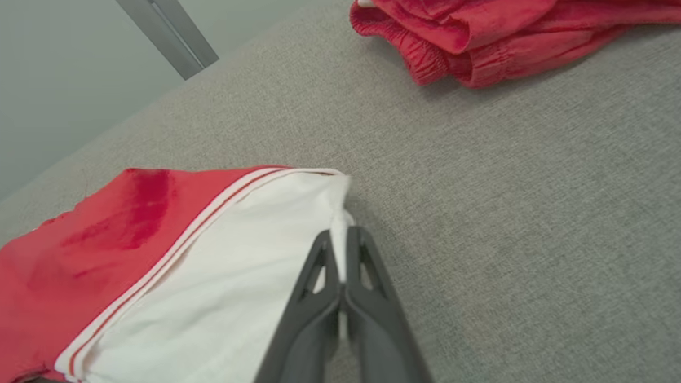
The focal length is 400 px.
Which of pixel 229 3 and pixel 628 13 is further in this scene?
pixel 229 3

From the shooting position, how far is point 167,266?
0.529ft

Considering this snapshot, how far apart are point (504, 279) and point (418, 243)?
4.0 centimetres

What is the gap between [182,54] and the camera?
675mm

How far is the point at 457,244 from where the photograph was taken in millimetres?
182

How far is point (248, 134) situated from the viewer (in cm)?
28.8

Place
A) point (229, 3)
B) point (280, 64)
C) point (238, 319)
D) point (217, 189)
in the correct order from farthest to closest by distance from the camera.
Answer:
point (229, 3) → point (280, 64) → point (217, 189) → point (238, 319)

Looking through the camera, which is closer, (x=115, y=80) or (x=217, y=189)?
(x=217, y=189)

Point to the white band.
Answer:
(214,299)

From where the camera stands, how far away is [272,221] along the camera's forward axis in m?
0.15

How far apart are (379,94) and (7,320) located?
0.25m

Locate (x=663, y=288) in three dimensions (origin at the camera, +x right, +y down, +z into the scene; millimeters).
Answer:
(119, 36, 147)

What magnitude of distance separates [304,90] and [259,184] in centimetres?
14.0

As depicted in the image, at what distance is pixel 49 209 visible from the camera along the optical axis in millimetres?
341

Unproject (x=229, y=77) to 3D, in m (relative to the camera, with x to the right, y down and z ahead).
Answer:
(-0.100, -0.102, 0.363)

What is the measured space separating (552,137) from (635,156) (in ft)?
0.12

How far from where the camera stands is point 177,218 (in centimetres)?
19.3

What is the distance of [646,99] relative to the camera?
19.2 centimetres
